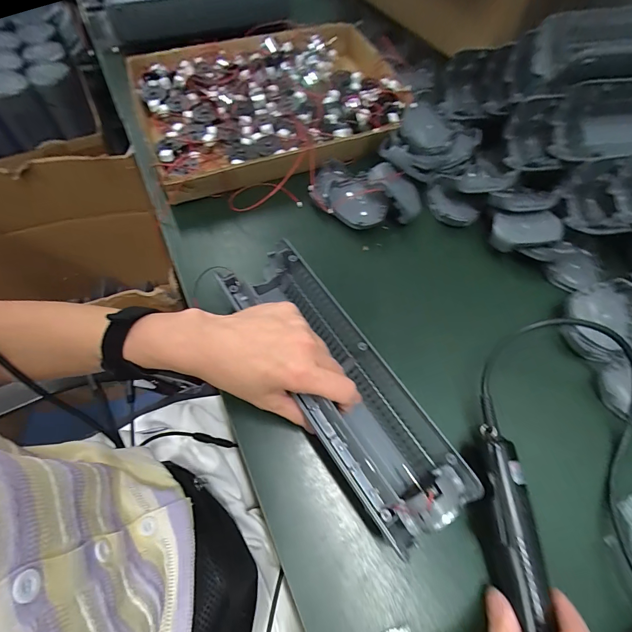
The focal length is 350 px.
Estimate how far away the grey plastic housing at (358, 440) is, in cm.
33.1
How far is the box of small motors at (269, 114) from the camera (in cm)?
50.6
